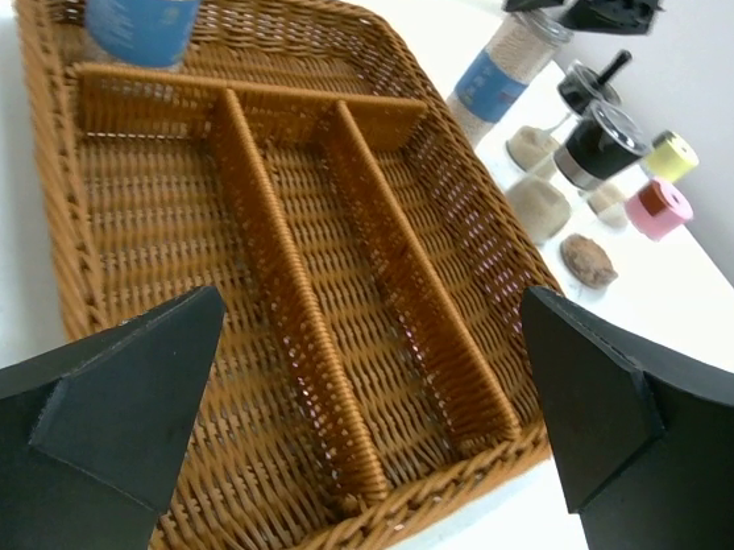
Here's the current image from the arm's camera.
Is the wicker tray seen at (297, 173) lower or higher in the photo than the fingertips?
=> higher
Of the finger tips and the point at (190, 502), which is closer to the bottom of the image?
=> the point at (190, 502)
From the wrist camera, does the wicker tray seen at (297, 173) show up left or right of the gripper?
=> left
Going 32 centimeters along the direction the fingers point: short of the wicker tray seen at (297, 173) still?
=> nope
